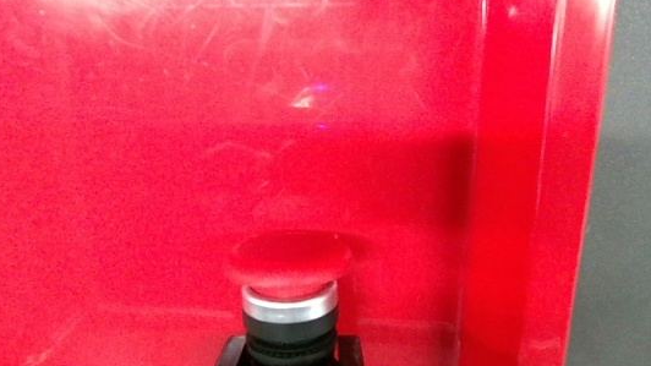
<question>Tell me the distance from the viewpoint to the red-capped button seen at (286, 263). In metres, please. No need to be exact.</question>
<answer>0.14</answer>
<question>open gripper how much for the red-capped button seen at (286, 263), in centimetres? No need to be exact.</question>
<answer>4</answer>
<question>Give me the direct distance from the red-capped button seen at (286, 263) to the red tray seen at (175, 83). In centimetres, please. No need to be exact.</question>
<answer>7</answer>
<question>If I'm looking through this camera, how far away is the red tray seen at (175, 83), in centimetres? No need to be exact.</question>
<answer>15</answer>
